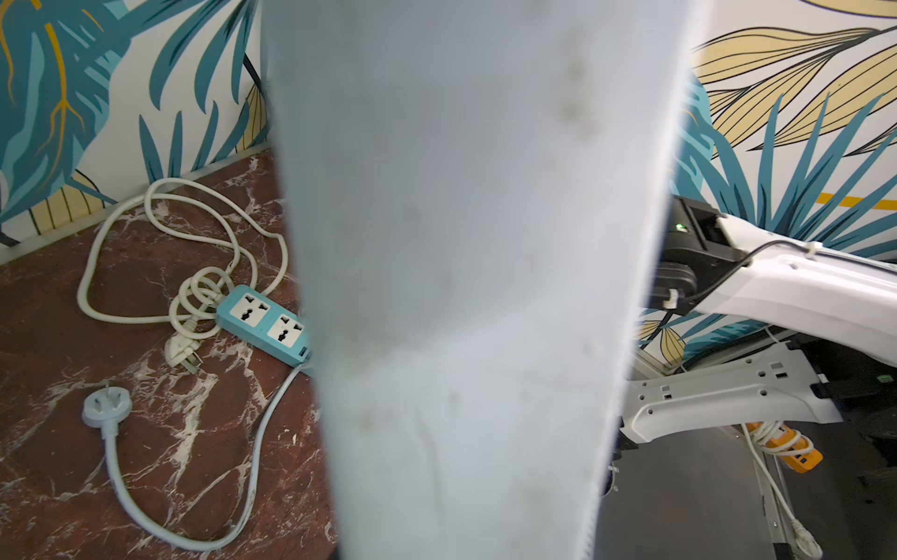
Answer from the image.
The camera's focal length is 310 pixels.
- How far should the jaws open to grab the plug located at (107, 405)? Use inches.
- 1.8 inches
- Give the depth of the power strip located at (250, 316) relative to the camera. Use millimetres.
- 404 millimetres
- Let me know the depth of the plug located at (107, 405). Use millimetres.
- 339 millimetres
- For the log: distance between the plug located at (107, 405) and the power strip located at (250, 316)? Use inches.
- 6.1 inches
